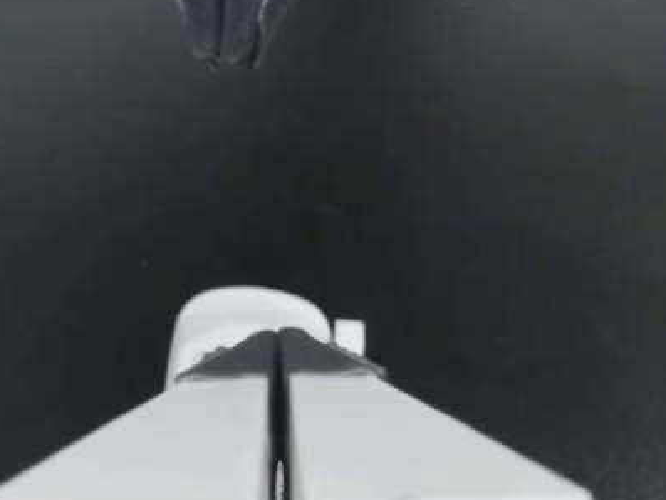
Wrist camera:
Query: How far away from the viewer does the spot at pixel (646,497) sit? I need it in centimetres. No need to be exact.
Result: Looks like 32 centimetres.
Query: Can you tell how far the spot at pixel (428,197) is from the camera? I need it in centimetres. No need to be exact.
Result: About 37 centimetres from the camera.
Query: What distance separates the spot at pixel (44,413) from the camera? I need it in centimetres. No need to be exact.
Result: I'd say 32 centimetres.
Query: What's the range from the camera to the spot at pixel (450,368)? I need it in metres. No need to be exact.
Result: Maybe 0.34 metres.
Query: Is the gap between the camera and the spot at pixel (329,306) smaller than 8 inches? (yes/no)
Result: No.
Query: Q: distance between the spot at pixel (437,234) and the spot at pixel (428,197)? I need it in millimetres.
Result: 14 millimetres or so.
